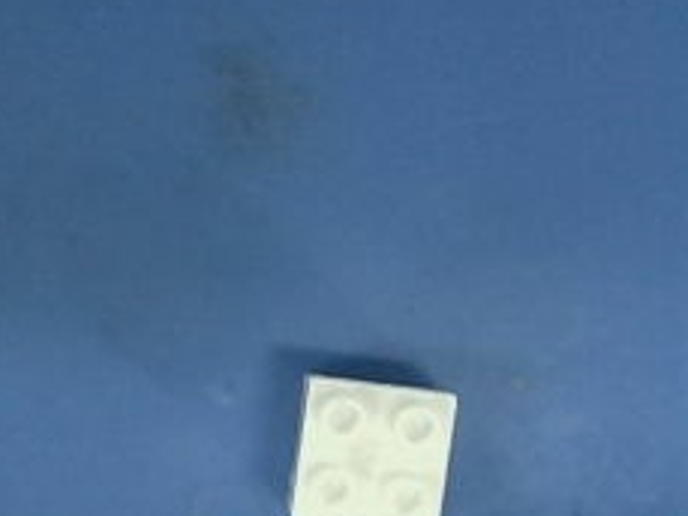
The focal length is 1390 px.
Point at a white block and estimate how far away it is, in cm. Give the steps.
Position in the image: (374, 451)
Endpoints: (300, 448), (446, 467)
Size in pixels = sqrt((446 - 300)^2 + (467 - 448)^2) = 147 px
Real size ≈ 3.2 cm
Depth = focal length * real size / size in pixels = 1390 * 3.2 / 147 = 30.3 cm
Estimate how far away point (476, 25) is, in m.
0.313
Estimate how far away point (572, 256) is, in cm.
31.6
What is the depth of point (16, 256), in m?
0.316
